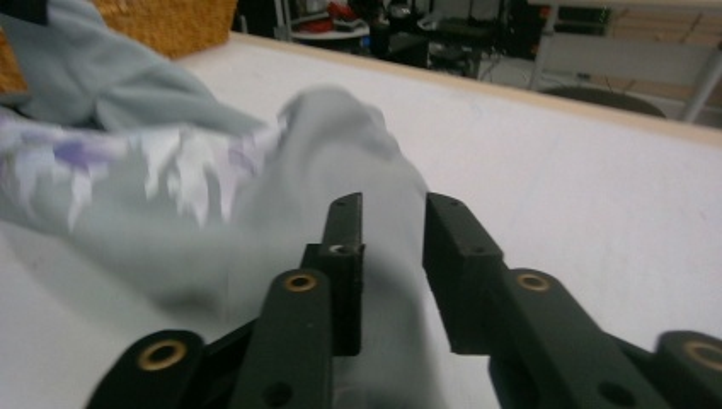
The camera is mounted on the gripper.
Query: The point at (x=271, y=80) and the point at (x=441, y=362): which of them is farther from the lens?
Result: the point at (x=271, y=80)
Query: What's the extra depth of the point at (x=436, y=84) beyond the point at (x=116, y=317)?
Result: Approximately 243 mm.
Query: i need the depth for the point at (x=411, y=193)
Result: I'd estimate 254 mm.
